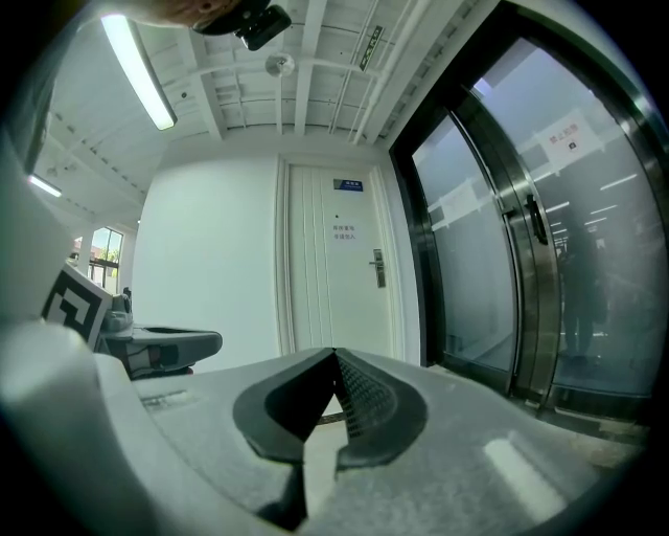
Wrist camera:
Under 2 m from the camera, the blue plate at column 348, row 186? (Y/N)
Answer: Y
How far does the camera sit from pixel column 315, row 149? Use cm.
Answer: Close to 132.2 cm.
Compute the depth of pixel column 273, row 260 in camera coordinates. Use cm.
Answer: The depth is 107.6 cm.
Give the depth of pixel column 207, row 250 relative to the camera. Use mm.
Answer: Maybe 987 mm.
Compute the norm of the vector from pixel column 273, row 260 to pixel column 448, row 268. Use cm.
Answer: Close to 136.5 cm.
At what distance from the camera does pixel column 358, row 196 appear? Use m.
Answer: Approximately 1.375 m.
